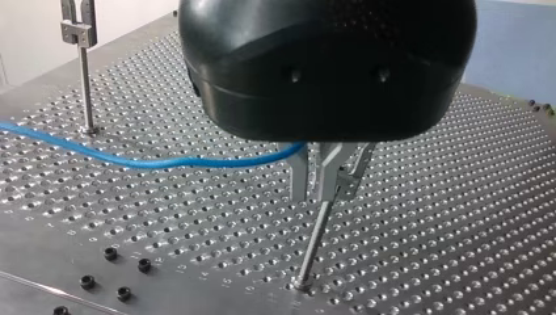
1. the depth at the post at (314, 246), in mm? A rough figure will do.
320
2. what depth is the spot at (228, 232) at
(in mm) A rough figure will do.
378
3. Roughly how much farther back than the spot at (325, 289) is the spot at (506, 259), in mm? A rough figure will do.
67
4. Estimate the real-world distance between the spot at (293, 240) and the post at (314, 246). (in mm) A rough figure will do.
69
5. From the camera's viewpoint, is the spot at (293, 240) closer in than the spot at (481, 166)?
Yes
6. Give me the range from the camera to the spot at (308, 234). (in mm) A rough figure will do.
396
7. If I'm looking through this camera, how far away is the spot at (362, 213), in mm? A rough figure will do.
437
